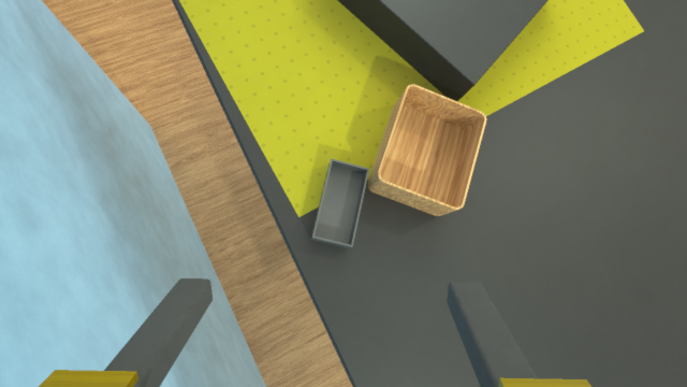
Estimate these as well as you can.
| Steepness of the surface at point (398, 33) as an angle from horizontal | 90 degrees |
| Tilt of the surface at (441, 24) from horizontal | 0 degrees |
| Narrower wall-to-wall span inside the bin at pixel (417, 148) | 8.9 cm |
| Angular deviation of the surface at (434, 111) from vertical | 1 degree |
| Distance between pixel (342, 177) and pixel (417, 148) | 9.4 cm |
